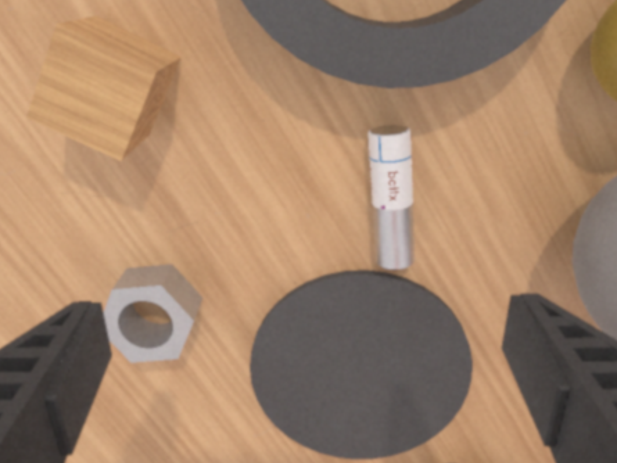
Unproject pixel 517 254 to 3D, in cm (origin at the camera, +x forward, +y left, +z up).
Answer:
(22.6, -7.9, -0.8)

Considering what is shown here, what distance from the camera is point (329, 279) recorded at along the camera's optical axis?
22.8 cm

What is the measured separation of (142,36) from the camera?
19.7 centimetres

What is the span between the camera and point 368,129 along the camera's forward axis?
208 millimetres

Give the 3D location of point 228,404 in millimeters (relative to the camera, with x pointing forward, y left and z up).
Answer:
(260, 34, -74)

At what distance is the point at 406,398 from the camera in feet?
0.820

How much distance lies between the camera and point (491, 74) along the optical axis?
0.198 metres

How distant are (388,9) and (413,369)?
14.0 centimetres

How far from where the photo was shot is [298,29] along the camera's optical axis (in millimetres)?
171

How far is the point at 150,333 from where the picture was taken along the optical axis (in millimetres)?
237

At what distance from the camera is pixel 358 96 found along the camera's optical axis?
203 mm
